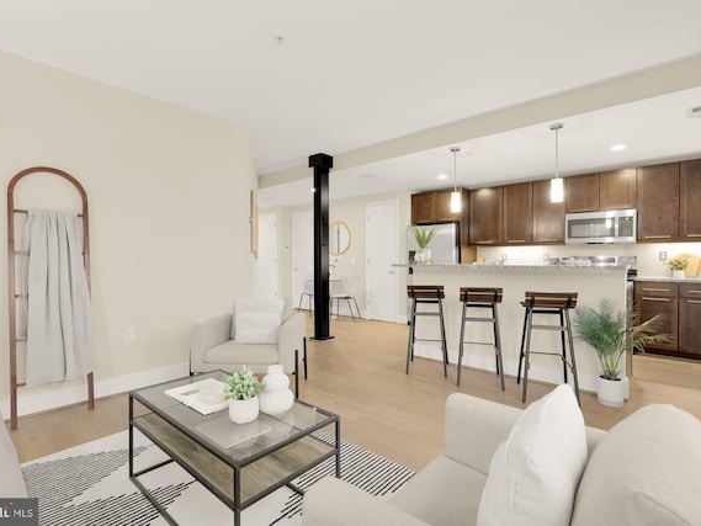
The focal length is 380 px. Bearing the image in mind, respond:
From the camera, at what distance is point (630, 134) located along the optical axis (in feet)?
12.1

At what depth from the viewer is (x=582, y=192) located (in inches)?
202

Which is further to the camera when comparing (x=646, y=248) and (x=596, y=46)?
(x=646, y=248)

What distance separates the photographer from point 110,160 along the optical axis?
3.08 m

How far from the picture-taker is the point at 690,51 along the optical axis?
101 inches

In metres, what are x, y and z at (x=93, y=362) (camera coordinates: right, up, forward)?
(-1.95, -0.76, 2.84)

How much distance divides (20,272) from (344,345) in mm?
3312

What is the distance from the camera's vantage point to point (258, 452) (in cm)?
139

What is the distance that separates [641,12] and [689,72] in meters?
0.88

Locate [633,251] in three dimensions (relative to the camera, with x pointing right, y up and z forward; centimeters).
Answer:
(377, 15, 505)

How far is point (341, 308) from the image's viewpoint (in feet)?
24.2

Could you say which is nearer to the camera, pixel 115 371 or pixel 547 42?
pixel 547 42

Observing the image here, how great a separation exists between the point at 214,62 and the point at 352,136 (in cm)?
185

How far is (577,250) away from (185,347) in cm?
526

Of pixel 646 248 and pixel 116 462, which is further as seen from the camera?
pixel 646 248

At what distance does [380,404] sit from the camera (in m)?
2.93

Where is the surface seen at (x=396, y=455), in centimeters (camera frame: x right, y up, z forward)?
(26, -111, 219)

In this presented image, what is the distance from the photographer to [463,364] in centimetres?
399

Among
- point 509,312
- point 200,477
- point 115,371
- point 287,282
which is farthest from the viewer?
point 287,282

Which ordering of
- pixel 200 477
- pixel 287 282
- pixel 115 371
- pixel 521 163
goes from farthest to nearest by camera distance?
pixel 287 282 → pixel 521 163 → pixel 115 371 → pixel 200 477

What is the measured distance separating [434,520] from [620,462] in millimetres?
556

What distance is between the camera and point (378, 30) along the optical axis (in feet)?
7.76

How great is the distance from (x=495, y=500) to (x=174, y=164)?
359cm
